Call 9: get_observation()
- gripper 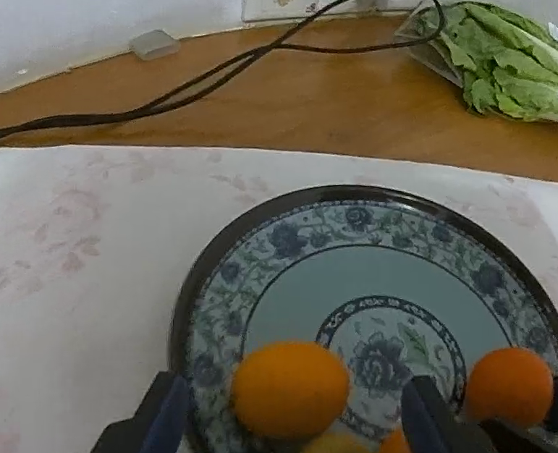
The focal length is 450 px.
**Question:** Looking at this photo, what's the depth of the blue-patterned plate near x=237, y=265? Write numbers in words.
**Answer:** Eighteen centimetres

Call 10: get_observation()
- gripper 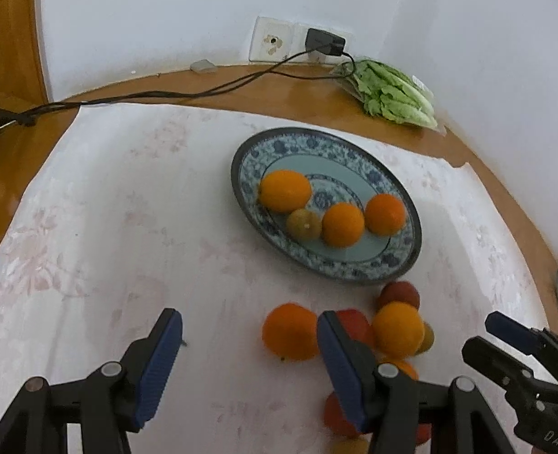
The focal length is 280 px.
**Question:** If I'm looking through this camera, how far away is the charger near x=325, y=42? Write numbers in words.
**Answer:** Forty-two centimetres

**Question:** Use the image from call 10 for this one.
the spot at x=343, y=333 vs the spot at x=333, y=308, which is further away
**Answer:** The spot at x=333, y=308

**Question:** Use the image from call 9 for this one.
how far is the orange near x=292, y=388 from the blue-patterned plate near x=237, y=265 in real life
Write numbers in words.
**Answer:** Seven centimetres

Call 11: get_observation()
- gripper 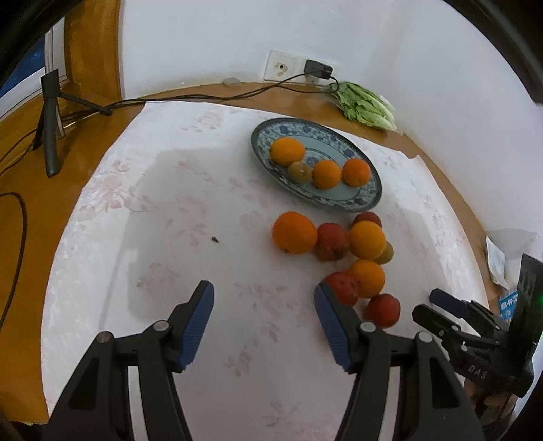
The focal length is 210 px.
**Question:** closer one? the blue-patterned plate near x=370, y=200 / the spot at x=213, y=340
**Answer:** The spot at x=213, y=340

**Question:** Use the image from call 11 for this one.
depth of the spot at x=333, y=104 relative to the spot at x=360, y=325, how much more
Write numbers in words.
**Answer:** Thirty-seven centimetres

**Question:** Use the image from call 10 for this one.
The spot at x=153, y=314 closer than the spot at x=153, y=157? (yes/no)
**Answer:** Yes

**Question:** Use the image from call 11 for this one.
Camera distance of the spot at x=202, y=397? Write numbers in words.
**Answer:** Ten centimetres

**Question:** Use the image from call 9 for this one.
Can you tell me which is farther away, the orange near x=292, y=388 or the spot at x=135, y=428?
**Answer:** The orange near x=292, y=388

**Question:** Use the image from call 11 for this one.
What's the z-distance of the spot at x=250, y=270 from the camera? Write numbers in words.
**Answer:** Fifteen centimetres

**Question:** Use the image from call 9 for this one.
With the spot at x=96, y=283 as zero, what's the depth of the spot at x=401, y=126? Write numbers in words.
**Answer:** Thirteen centimetres

